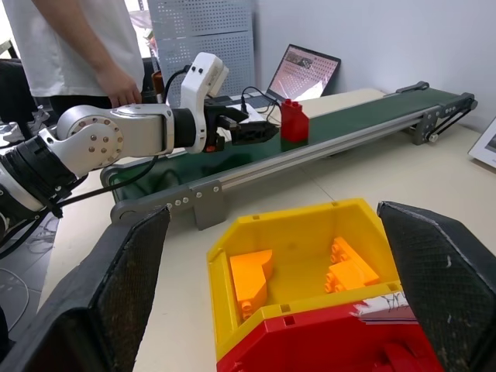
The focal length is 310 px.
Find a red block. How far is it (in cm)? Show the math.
Pixel: (295, 122)
Edges: (294, 142), (295, 102)
Size in pixels = √((295 − 294)² + (142 − 102)²) = 40 px
True size ≈ 6.0 cm
Depth = focal length × true size / size in pixels = 310 × 6.0 / 40 = 46.5 cm
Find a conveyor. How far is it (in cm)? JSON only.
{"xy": [183, 181], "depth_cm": 39.6}
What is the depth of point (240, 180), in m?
0.412
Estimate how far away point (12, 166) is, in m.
0.293
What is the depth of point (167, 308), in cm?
32.4
